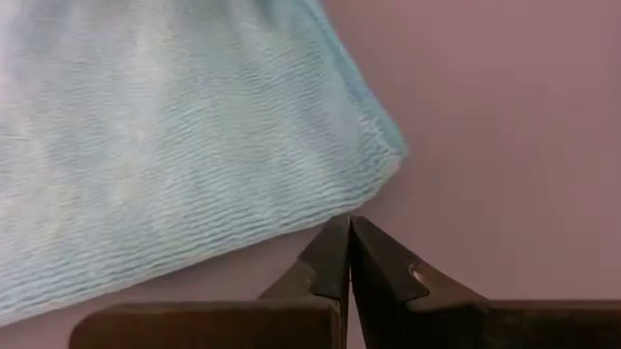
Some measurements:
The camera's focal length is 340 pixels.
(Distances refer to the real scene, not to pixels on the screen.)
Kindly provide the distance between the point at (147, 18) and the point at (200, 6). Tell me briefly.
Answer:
Just about 2 centimeters.
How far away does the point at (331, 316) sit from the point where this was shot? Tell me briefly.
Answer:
Somewhere near 4 centimeters.
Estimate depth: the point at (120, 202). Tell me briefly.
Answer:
Around 13 centimeters.
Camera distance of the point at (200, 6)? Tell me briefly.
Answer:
Roughly 14 centimeters.
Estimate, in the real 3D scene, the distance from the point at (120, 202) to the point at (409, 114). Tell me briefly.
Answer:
Around 12 centimeters, point to point.
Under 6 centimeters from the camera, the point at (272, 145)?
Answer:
No.
